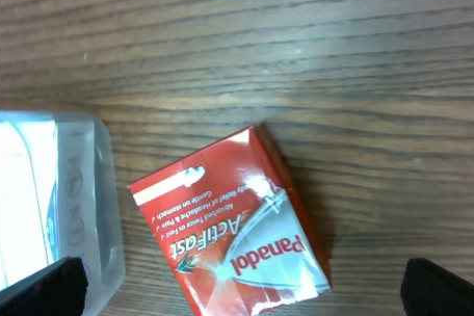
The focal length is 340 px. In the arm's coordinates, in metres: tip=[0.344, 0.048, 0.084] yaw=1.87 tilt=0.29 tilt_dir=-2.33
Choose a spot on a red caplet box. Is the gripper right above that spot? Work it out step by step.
Red caplet box: pixel (222, 208)
Spot straight below the gripper: (258, 208)
Error right in the image ≈ -0.016 m
Error up in the image ≈ -0.002 m
Image right, in the arm's axes = (cos(yaw), sin(yaw)) = (cos(1.87), sin(1.87)) = (-0.295, 0.956)
Image up, in the arm's axes = (-sin(yaw), cos(yaw)) = (-0.956, -0.295)
Move = error right · image right + error up · image up = -0.016 · (-0.295, 0.956) + (-0.002) · (-0.956, -0.295) = (0.007, -0.015) m
Goal = tip + move = (0.344, 0.048) + (0.007, -0.015) = (0.351, 0.033) m
Length of the move = √(0.007² + (-0.015)²) = 0.017 m
Lined up (within 0.02 m)? 0.017 < 0.02, so yes
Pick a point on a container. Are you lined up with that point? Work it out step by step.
Container: pixel (15, 210)
Spot straight below the gripper: (258, 208)
Error right in the image ≈ -0.115 m
Error up in the image ≈ -0.005 m
Image right, in the arm's axes = (cos(yaw), sin(yaw)) = (cos(1.87), sin(1.87)) = (-0.295, 0.956)
Image up, in the arm's axes = (-sin(yaw), cos(yaw)) = (-0.956, -0.295)
Move = error right · image right + error up · image up = -0.115 · (-0.295, 0.956) + (-0.005) · (-0.956, -0.295) = (0.039, -0.108) m
Goal = tip + move = (0.344, 0.048) + (0.039, -0.108) = (0.383, -0.060) m
Length of the move = √(0.039² + (-0.108)²) = 0.115 m
Lined up (within 0.02 m)? 0.115 ≥ 0.02, so no
